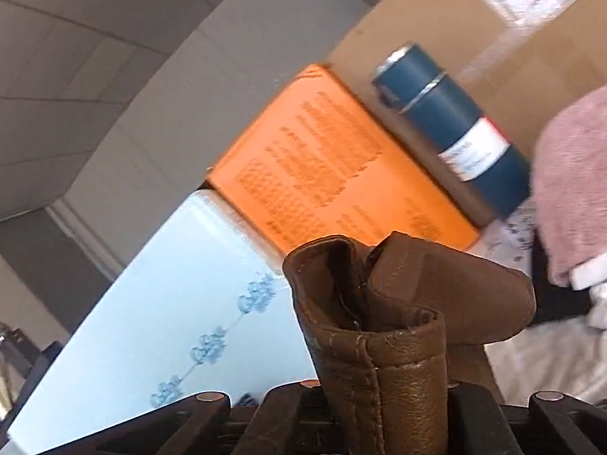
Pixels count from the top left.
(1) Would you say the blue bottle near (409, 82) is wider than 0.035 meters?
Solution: yes
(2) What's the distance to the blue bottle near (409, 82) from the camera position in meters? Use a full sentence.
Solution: The blue bottle near (409, 82) sits 0.433 meters from the camera.
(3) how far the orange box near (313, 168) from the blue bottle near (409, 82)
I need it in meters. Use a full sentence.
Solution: The estimated distance from the blue bottle near (409, 82) to the orange box near (313, 168) is 0.166 meters.
